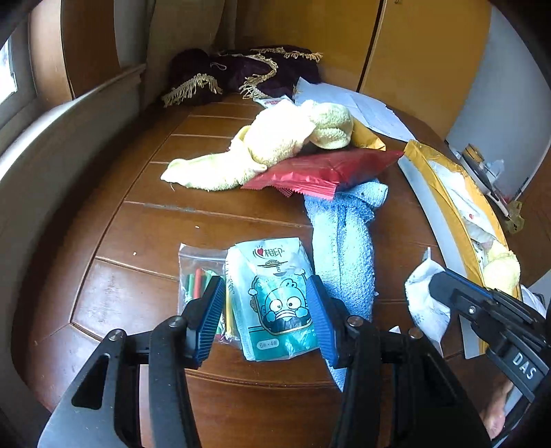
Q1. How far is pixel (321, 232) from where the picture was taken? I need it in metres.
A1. 0.136 metres

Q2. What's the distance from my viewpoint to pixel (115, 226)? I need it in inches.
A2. 6.3 inches

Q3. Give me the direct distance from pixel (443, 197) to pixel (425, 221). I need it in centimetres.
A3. 4.3 centimetres

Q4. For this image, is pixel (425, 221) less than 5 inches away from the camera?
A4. no

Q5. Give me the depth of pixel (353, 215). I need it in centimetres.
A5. 13.6 centimetres

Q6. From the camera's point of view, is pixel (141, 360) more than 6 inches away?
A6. no

